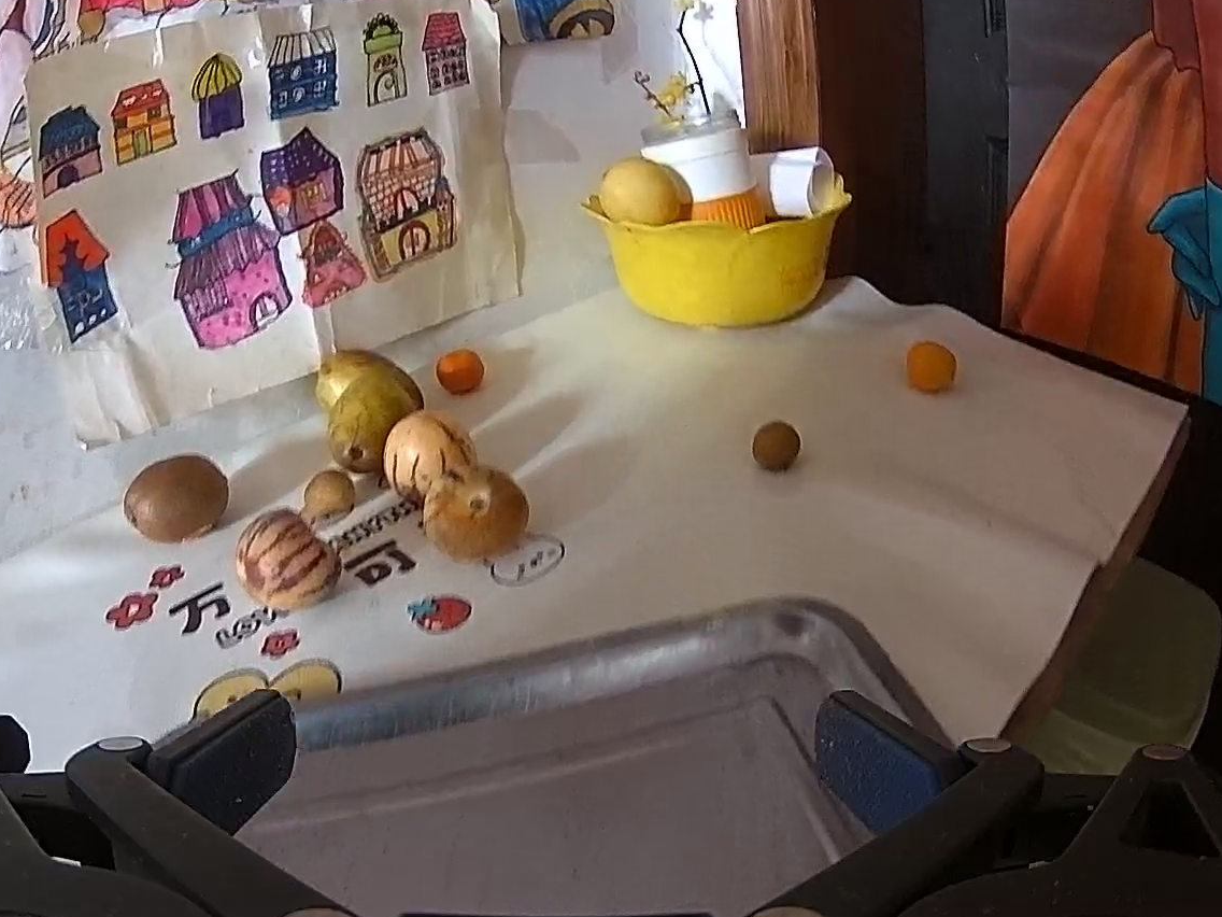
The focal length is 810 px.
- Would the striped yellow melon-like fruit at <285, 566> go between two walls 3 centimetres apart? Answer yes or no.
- No.
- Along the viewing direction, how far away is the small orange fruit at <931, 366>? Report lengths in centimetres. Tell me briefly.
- Roughly 47.7 centimetres from the viewpoint.
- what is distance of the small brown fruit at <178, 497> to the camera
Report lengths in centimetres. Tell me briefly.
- About 42.7 centimetres.
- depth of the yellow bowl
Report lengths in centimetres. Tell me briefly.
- Roughly 55.4 centimetres from the viewpoint.
